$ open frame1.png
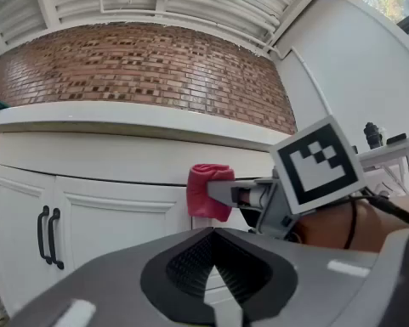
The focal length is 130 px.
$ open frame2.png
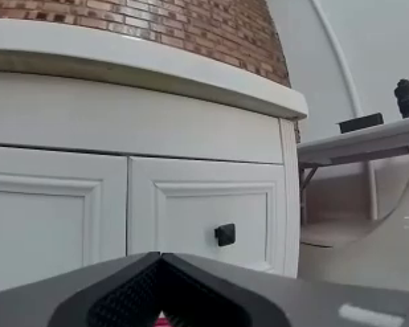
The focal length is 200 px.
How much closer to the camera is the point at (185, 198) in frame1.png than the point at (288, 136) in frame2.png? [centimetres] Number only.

16.7

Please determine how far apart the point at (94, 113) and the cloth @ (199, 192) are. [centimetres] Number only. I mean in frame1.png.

24.0

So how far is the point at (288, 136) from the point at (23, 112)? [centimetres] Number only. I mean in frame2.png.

45.2

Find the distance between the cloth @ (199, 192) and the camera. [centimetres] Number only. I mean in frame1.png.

20.6

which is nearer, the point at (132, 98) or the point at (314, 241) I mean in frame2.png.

point at (132, 98)

